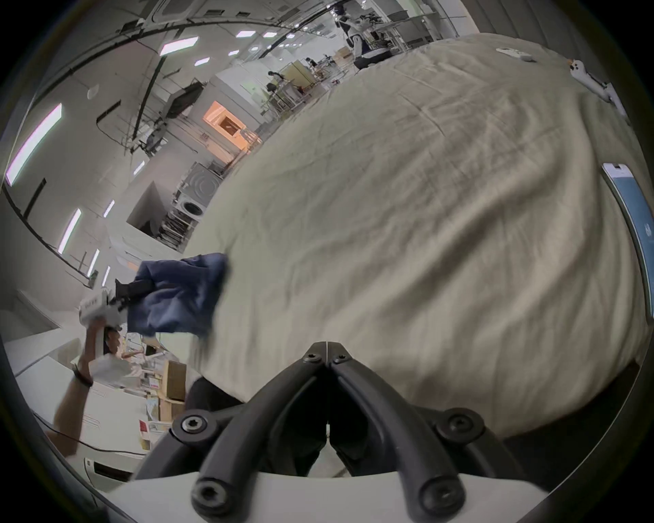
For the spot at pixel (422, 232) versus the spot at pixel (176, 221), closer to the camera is the spot at pixel (422, 232).
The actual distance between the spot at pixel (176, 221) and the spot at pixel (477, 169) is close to 301.0 in.
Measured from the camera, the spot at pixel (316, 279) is 7.5 in away.
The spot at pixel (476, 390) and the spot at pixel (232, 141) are 327.7 in apart.
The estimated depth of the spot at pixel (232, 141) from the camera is 231.1 in.
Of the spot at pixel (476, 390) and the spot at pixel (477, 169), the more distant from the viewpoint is the spot at pixel (477, 169).
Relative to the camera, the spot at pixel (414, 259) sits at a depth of 5.3 in.
